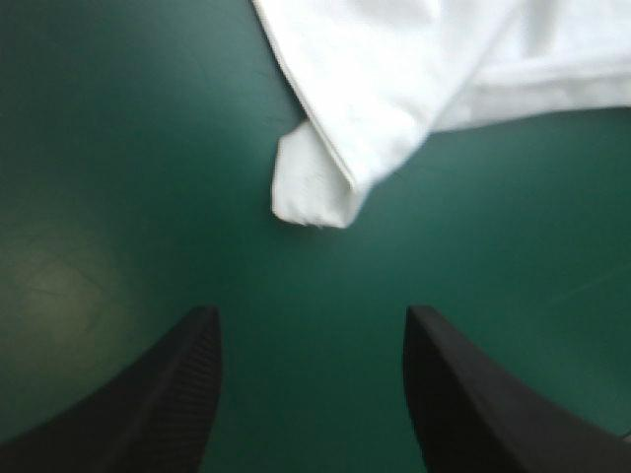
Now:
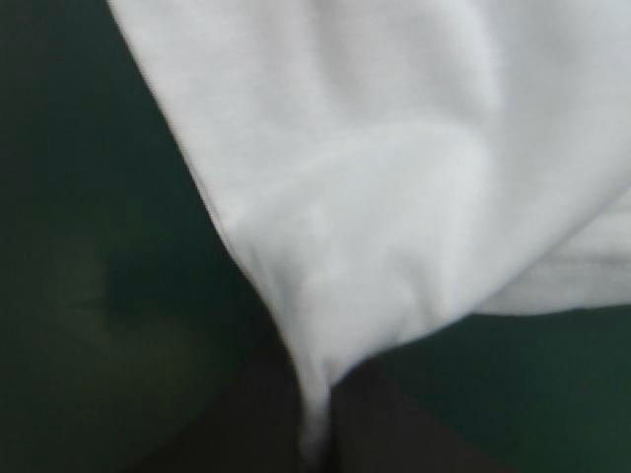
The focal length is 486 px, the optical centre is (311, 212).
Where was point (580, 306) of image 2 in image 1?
[455, 136]
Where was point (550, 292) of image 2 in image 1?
[441, 128]
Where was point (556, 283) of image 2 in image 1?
[444, 123]
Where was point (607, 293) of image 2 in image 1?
[468, 129]
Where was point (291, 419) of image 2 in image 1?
on the gripper
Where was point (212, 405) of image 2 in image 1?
on the gripper
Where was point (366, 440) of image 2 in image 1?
on the gripper
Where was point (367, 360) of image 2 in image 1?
on the gripper
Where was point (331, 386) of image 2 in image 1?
on the gripper
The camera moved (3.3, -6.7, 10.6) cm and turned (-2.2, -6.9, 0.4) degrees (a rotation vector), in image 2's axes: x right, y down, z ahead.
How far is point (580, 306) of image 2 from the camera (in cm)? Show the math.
In image 1: (455, 136)
Lens distortion: small
Without the rotation = (455, 136) rotated by (2.2, 6.9, -0.4) degrees = (522, 112)
Disparity in y = 112 - 306 = -194 px
Pixels from centre = 112 - 212 = -100 px
Depth = (focal length * move down - pixels from centre * move ahead) / disparity = (486 * (-6.7) - (-100) * 10.6) / (-194) = (-3256.2 - (-1060)) / (-194) = -2196.2 / (-194) = 11.3 cm
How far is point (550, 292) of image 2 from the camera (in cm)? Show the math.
In image 1: (441, 128)
Lens distortion: small
Without the rotation = (441, 128) rotated by (2.2, 6.9, -0.4) degrees = (507, 104)
Disparity in y = 104 - 292 = -188 px
Pixels from centre = 104 - 212 = -108 px
Depth = (focal length * move down - pixels from centre * move ahead) / disparity = (486 * (-6.7) - (-108) * 10.6) / (-188) = (-3256.2 - (-1144.8)) / (-188) = -2111.4 / (-188) = 11.2 cm
